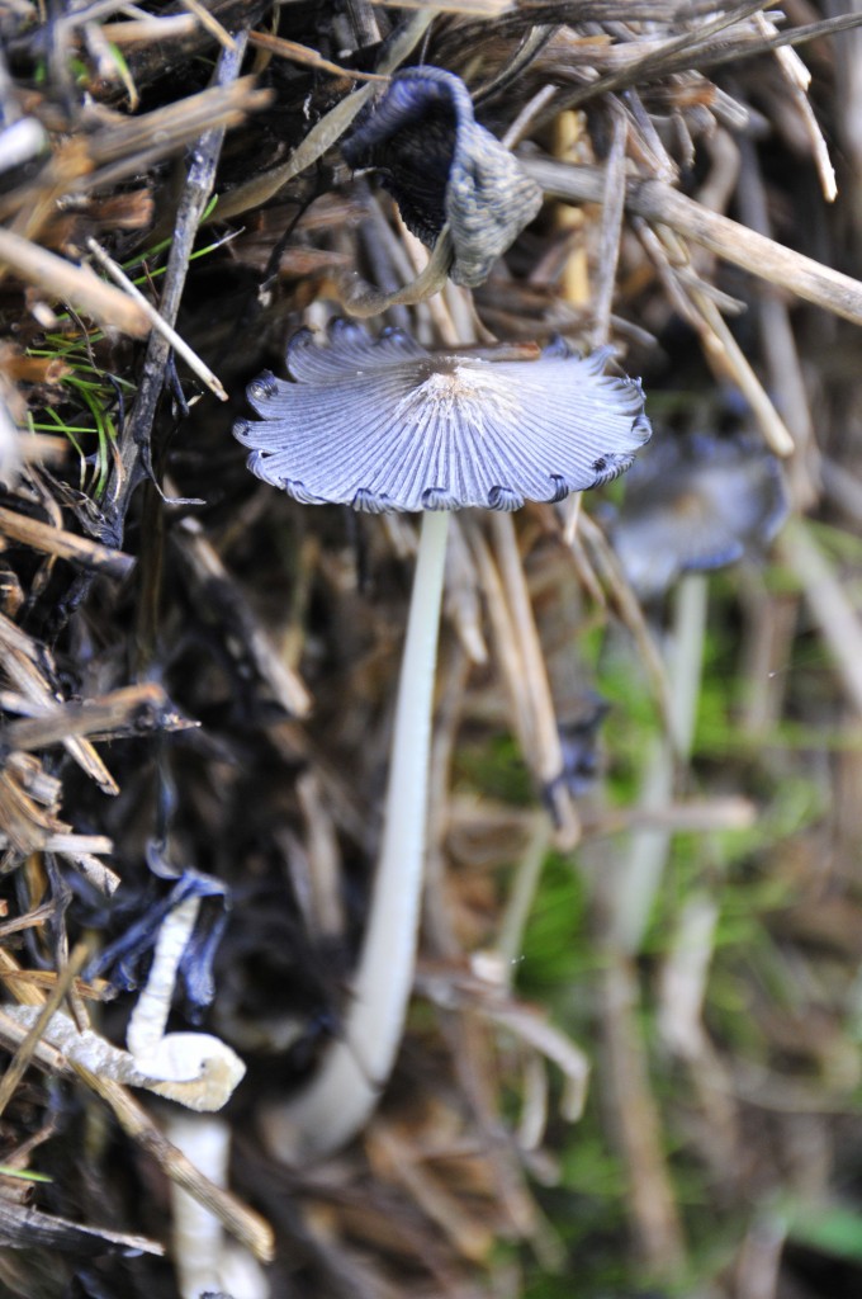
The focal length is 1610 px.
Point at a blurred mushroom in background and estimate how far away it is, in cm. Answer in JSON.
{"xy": [697, 509], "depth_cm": 22.7}
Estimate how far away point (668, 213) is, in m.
0.159
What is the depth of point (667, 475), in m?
0.229
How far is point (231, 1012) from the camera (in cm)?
18.6
